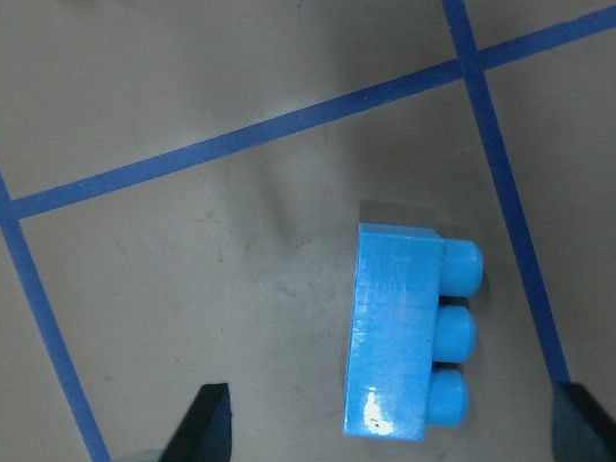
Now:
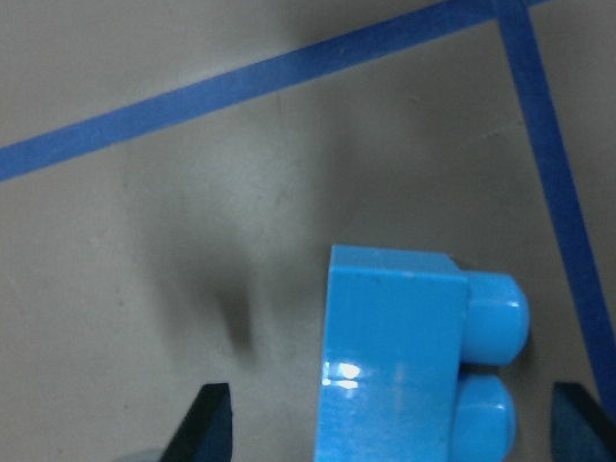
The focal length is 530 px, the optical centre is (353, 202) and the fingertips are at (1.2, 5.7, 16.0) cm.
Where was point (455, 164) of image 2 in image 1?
[438, 170]
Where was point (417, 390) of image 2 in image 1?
[414, 309]
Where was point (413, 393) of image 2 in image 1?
[411, 311]
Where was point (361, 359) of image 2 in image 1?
[379, 290]
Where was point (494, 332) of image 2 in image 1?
[461, 274]
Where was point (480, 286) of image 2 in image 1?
[453, 246]
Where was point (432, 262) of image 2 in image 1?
[423, 232]
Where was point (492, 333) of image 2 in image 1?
[460, 275]
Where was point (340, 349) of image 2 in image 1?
[366, 284]
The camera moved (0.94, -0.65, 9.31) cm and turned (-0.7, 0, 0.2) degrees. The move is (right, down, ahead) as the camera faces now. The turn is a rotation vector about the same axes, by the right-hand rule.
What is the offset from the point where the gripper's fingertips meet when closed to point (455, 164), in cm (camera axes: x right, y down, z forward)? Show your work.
Match in image 1: (438, 170)
Lens distortion: small
Without the rotation = (438, 170) rotated by (0.7, 0, -0.2) degrees = (438, 163)
Parallax in x = 438 - 455 = -17 px
Pixels from centre = 438 - 353 = 85 px
Depth = (focal length * move right - pixels from centre * move ahead) / parallax = (530 * 0.94 - 85 * 9.31) / (-17) = (498.2 - 791.35) / (-17) = -293.15 / (-17) = 17.2 cm
Right of the camera = (x - centre x) * depth / focal length = (455 - 353) * 17.2 / 530 = 3.3 cm
Down from the camera = (y - centre y) * depth / focal length = (164 - 202) * 17.2 / 530 = -1.2 cm
Offset = (right, down, depth) - fingertips = (3.3, -1.2, 17.2) - (1.2, 5.7, 16.0) = (2.1, -6.9, 1.2) cm
Between the fingers? no
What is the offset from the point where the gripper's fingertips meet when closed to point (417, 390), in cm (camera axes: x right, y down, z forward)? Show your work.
Match in image 1: (414, 309)
Lens distortion: small
Without the rotation = (414, 309) rotated by (0.7, 0, -0.2) degrees = (414, 302)
Parallax in y = 302 - 390 = -88 px
Pixels from centre = 302 - 202 = 100 px
Depth = (focal length * move down - pixels from centre * move ahead) / parallax = (530 * (-0.65) - 100 * 9.31) / (-88) = (-344.5 - 931) / (-88) = -1275.5 / (-88) = 14.5 cm
Right of the camera = (x - centre x) * depth / focal length = (417 - 353) * 14.5 / 530 = 1.8 cm
Down from the camera = (y - centre y) * depth / focal length = (390 - 202) * 14.5 / 530 = 5.1 cm
Offset = (right, down, depth) - fingertips = (1.8, 5.1, 14.5) - (1.2, 5.7, 16.0) = (0.6, -0.6, -1.5) cm
Between the fingers? yes
